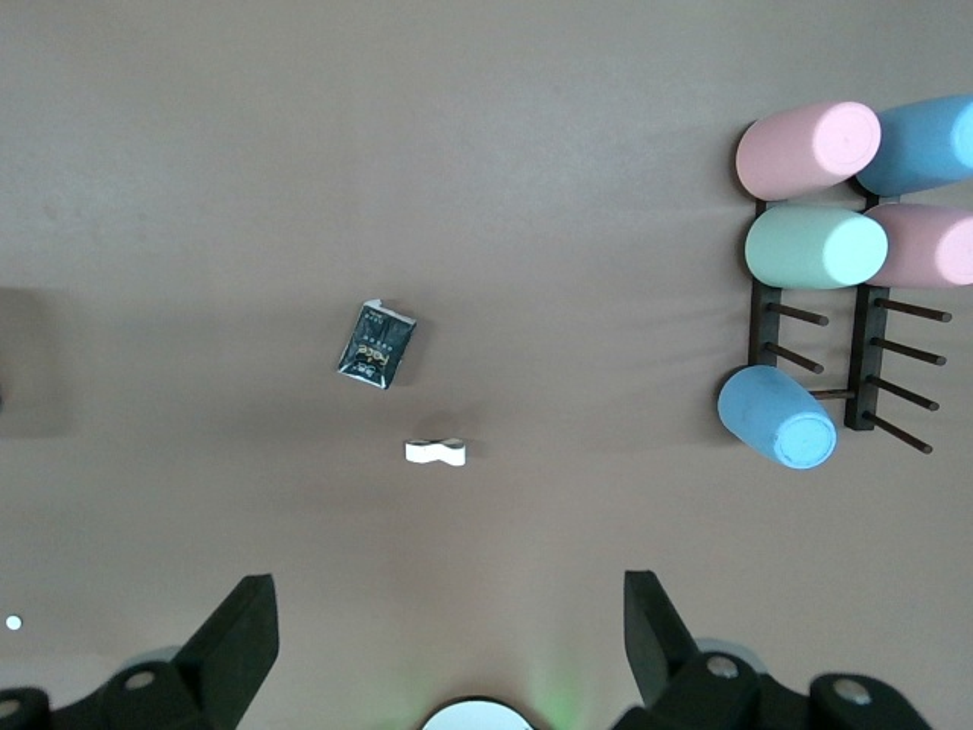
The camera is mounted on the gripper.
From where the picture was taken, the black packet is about 58.1cm away.
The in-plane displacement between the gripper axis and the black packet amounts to 9.6cm to the left and 3.2cm up.
